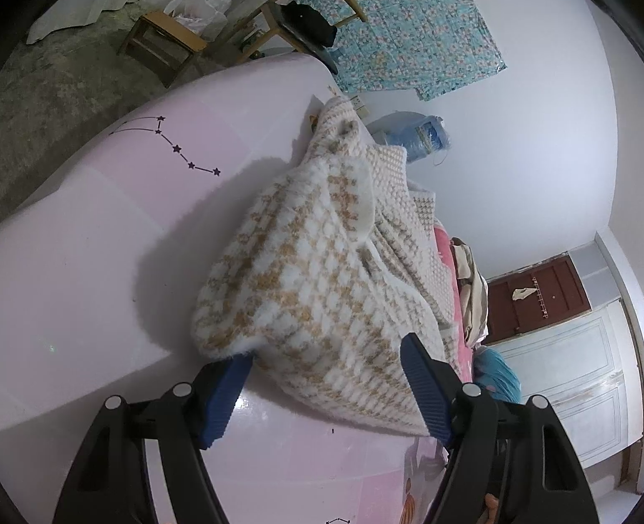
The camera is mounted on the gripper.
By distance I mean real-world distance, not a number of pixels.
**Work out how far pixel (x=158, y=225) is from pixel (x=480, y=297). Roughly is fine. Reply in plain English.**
Between pixel (x=158, y=225) and pixel (x=480, y=297), the distance is 85 centimetres.

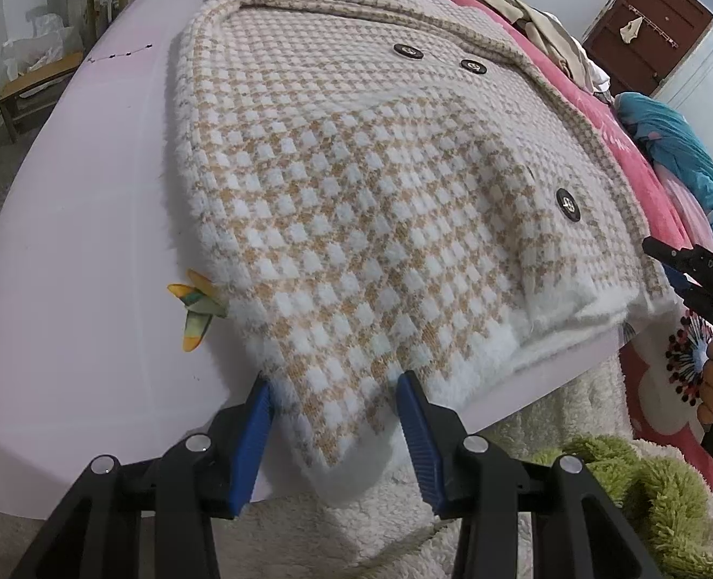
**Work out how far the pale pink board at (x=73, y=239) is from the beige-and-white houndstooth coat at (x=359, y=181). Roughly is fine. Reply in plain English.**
Between the pale pink board at (x=73, y=239) and the beige-and-white houndstooth coat at (x=359, y=181), the distance is 13 centimetres.

